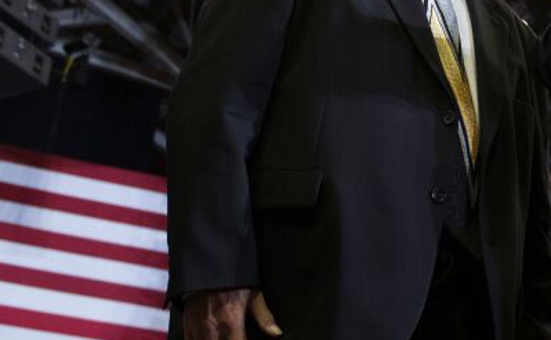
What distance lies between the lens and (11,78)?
26.7 feet

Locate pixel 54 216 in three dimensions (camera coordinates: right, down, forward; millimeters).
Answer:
(-1523, 314, 7863)

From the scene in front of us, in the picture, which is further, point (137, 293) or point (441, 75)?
point (137, 293)

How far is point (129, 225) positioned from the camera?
7.95 m

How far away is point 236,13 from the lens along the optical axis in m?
1.75

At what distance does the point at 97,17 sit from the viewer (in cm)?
1225

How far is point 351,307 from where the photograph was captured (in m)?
1.53

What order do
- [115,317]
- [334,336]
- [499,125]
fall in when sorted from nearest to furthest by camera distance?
[334,336] → [499,125] → [115,317]

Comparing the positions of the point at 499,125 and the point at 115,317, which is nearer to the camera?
the point at 499,125

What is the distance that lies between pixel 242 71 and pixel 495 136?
431 mm

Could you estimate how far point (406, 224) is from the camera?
160 centimetres

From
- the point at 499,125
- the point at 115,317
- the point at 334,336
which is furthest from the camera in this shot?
the point at 115,317

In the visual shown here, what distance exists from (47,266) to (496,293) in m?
6.47

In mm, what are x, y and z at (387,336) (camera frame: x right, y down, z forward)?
(154, 228, 1526)

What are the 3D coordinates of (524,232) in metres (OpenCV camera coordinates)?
(0.42, 0.11, 1.84)

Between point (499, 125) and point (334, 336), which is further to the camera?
point (499, 125)

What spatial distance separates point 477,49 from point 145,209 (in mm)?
6209

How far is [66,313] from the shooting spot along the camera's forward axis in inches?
301

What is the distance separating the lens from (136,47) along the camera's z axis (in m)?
13.4

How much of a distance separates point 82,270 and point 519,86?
6.14m

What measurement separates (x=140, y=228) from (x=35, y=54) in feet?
4.94

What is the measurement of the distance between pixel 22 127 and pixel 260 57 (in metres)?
10.9

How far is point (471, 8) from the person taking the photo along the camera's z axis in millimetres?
1953
